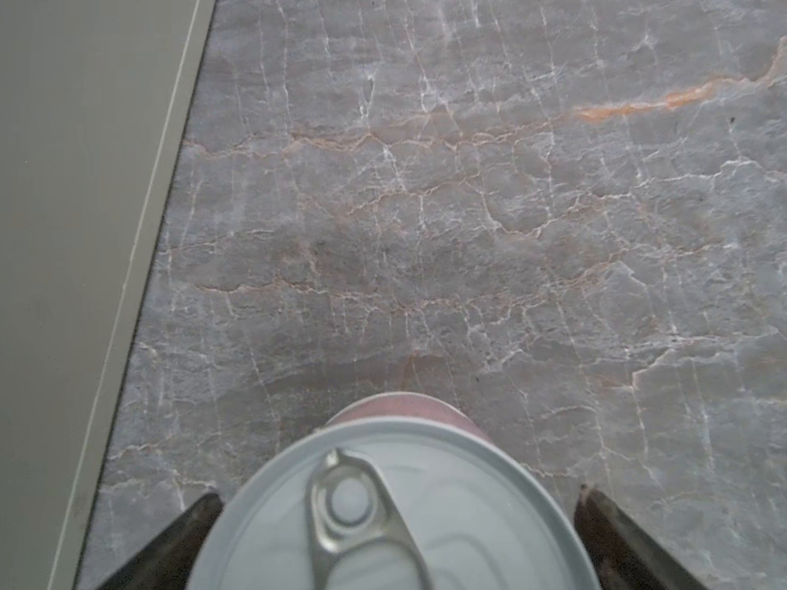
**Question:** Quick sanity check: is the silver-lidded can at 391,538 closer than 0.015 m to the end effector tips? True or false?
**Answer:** false

